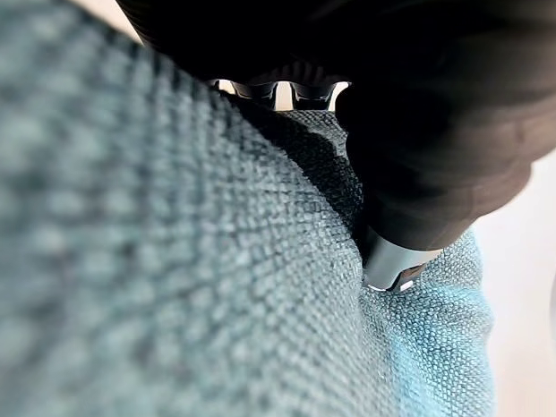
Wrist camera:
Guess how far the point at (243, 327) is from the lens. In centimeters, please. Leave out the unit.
4.6
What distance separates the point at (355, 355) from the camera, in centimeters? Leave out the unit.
6.9
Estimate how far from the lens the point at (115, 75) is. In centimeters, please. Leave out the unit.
4.2
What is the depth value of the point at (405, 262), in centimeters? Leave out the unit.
7.5
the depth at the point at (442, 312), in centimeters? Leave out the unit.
10.4
